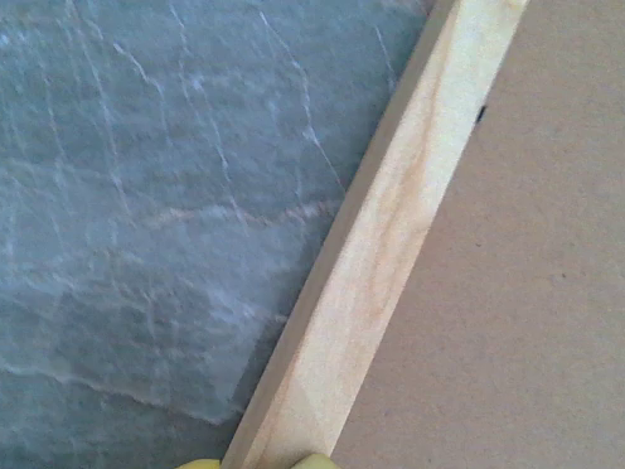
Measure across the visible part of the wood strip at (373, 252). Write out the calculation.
True size ≈ 1.8 cm
Opposite edges: (330, 232), (409, 269)
Size in the image = √((409 − 330)² + (269 − 232)²) = 87 px
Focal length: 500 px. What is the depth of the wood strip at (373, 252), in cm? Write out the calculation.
Depth = focal length × true size ÷ size in the image = 500 × 1.8 ÷ 87 = 10.3 cm
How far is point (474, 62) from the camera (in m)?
0.11
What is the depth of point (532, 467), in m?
0.12
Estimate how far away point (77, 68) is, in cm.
10.0
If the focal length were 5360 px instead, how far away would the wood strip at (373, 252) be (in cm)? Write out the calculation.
Depth = focal length × true size ÷ size in the image = 5360 × 1.8 ÷ 87 = 110.9 cm
